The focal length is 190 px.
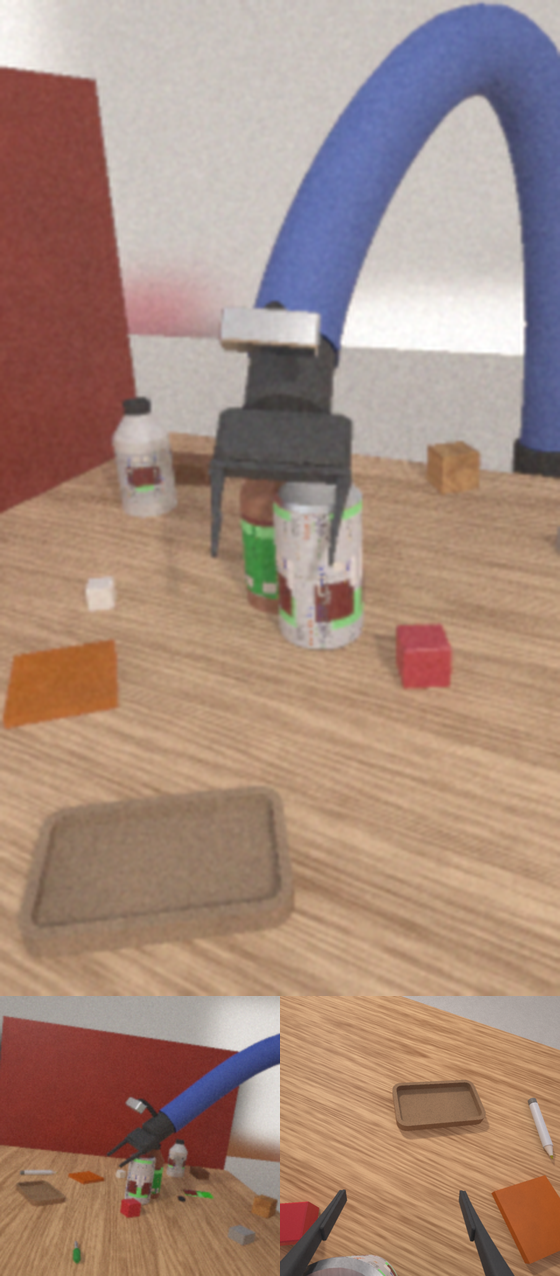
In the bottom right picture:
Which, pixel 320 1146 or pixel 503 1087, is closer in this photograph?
pixel 320 1146

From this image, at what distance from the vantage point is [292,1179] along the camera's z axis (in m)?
0.225

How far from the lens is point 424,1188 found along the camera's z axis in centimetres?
23.5

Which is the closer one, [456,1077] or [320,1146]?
[320,1146]

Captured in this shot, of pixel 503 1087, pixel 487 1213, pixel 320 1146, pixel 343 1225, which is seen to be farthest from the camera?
pixel 503 1087

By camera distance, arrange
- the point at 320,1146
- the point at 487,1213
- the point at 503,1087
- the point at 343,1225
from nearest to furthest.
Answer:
1. the point at 343,1225
2. the point at 487,1213
3. the point at 320,1146
4. the point at 503,1087

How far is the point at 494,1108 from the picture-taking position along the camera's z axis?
0.314m

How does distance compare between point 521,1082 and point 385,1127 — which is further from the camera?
point 521,1082

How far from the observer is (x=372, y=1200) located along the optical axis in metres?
0.222

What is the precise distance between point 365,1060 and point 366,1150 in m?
0.177

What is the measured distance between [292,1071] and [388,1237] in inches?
11.41

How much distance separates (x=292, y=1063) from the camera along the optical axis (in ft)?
1.043

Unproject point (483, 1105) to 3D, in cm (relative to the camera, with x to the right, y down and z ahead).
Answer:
(10.3, -5.0, 31.5)

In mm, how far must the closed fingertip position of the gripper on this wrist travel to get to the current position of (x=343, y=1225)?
117

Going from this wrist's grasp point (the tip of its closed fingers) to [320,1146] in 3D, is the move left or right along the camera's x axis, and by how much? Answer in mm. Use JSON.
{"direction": "left", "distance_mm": 116}

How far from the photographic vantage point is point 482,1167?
10.13 inches

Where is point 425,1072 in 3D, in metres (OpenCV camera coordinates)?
(0.010, -0.112, 0.341)

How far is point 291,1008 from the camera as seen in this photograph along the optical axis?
0.397 metres

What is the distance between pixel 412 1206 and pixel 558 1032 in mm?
2431

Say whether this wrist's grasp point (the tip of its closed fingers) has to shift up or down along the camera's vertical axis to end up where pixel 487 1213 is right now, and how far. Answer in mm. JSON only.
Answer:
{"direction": "down", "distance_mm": 51}

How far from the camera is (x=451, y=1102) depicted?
1.007ft

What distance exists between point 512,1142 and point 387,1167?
0.595 ft

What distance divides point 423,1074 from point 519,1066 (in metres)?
0.193

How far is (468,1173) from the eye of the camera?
251mm

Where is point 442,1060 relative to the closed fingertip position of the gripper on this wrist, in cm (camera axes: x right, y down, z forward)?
(5.3, -18.1, 23.2)

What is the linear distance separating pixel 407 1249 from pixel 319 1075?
282 mm

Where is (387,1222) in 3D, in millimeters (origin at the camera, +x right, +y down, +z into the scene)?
(-35, 94, 212)
